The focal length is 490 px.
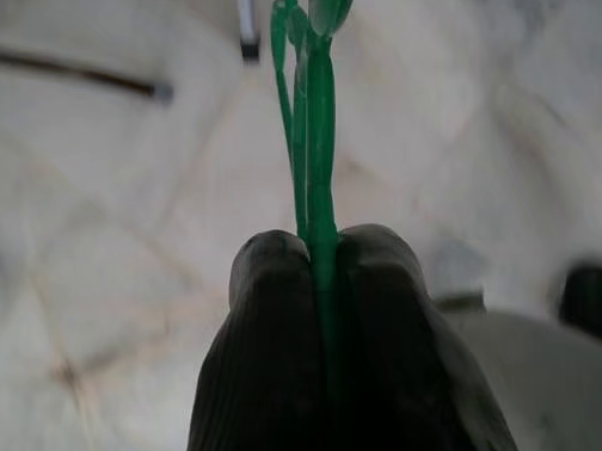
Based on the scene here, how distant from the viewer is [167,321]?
25.74 inches

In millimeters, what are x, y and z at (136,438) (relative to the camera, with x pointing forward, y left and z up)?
(662, 226, -293)

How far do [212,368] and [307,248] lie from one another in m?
0.029

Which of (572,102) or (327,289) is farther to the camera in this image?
(572,102)

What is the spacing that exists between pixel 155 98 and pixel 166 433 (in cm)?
45.6

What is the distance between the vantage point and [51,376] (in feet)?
2.172

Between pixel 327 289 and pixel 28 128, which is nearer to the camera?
pixel 327 289

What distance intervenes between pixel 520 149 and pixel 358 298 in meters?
0.641

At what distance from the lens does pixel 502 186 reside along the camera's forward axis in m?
0.638

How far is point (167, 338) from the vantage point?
25.79 inches

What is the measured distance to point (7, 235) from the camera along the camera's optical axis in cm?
66.7

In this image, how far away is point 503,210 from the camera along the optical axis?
639mm

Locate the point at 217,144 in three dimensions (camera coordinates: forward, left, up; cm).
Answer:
(63.9, 11.0, 10.6)

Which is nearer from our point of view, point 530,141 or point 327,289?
point 327,289

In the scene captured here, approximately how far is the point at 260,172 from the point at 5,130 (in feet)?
1.280

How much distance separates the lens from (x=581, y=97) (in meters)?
0.634

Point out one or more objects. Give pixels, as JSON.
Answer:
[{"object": "green hanger", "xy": [308, 123]}]

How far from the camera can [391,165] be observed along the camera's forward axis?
0.637 meters
